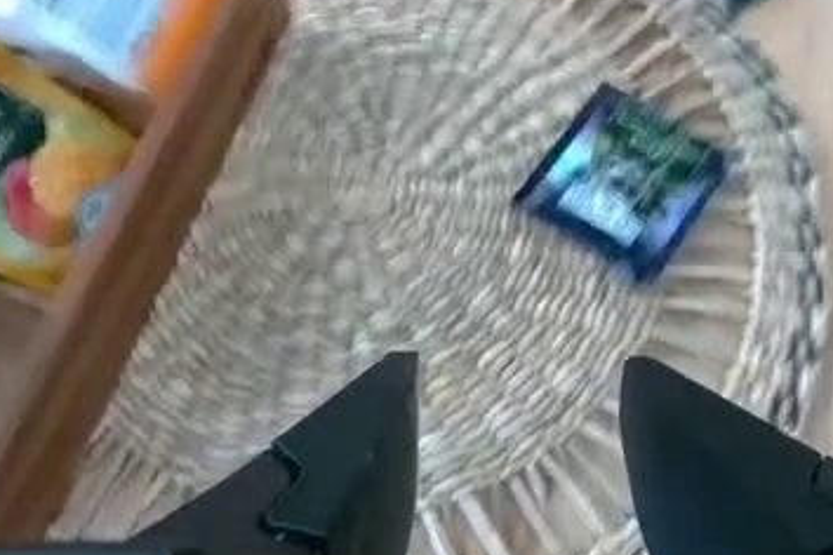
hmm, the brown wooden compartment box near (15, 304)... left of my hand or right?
left
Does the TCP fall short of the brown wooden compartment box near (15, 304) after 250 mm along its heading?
no
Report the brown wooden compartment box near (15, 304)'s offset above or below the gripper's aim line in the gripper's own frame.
down 36 mm
